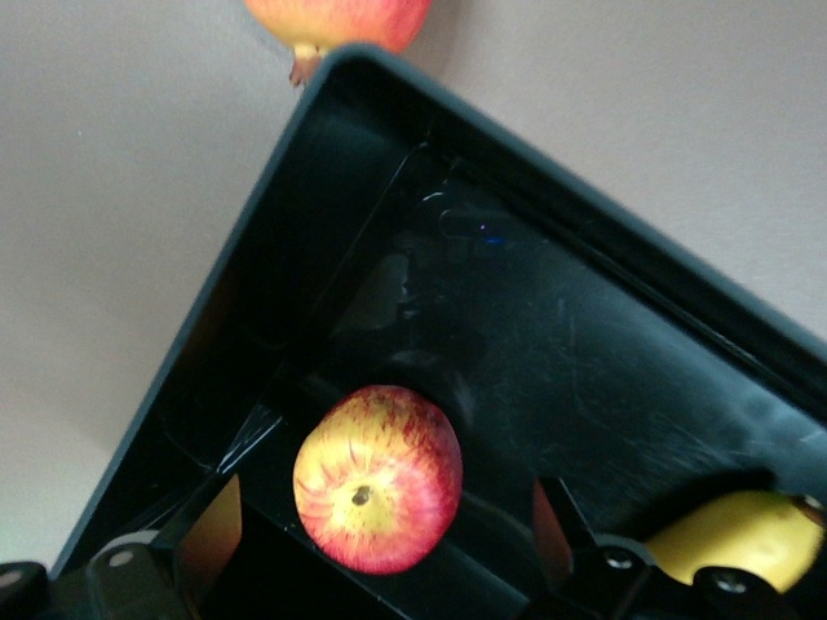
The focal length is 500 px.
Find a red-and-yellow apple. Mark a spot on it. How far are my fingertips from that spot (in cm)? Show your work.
Where the fingertips would meet: pixel (386, 504), depth ≈ 16.4 cm
Red-and-yellow apple: pixel (377, 479), depth ≈ 19.1 cm
Ahead = object depth - fingertip depth = 19.1 - 16.4 = 2.7 cm
Right of the fingertips ≈ -0.5 cm
Down from the fingertips ≈ 0.1 cm
Distance = sqrt(ahead^2 + right^2 + down^2) = sqrt(2.7^2 + (-0.5)^2 + 0.1^2) = 2.7 cm
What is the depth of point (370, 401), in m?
0.209
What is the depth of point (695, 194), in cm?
21.4
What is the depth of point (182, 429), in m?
0.206
